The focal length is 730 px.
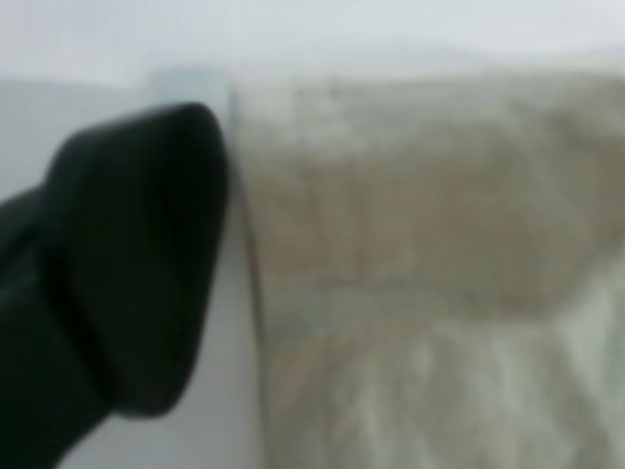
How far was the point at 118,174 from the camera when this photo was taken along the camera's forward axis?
86 mm

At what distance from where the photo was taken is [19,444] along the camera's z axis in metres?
0.08

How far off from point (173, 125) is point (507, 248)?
0.195 ft

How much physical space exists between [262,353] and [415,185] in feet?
0.13

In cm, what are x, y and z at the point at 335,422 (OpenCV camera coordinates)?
(0.5, 3.2, 13.0)

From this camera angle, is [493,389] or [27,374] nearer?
[27,374]

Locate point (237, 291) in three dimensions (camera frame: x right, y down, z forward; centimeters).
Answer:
(-1.2, 1.0, 13.4)

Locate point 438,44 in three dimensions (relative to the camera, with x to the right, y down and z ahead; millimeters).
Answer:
(21, -32, 119)

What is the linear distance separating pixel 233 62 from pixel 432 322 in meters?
0.06

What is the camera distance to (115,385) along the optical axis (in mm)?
89

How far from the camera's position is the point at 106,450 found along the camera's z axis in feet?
0.45

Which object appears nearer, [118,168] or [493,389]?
[118,168]

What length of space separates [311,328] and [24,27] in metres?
0.07

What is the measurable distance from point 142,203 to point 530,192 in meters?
0.06

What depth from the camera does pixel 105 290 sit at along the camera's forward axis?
8.4 centimetres

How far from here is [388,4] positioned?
4.71 inches

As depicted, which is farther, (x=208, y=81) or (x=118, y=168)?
(x=208, y=81)

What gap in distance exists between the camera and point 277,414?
0.431 feet

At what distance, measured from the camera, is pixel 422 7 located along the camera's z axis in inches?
4.68

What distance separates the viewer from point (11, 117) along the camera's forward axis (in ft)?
0.43

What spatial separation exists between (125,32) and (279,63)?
25 mm
